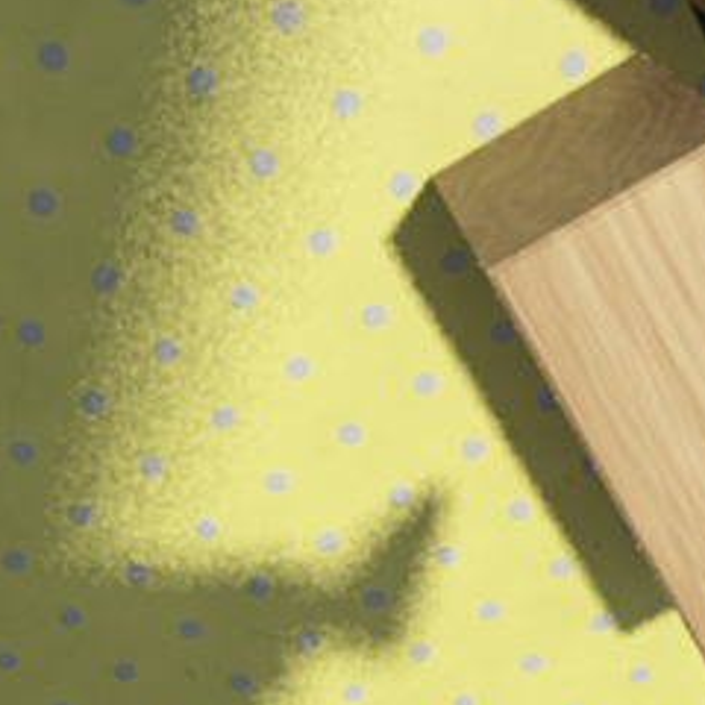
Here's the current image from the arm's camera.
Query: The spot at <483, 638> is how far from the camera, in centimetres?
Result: 28.5 centimetres.
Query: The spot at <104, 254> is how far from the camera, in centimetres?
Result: 24.2 centimetres.
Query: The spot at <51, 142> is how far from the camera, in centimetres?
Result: 23.3 centimetres.
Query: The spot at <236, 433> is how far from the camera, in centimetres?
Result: 25.9 centimetres.
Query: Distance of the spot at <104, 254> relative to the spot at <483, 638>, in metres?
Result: 0.121 metres.
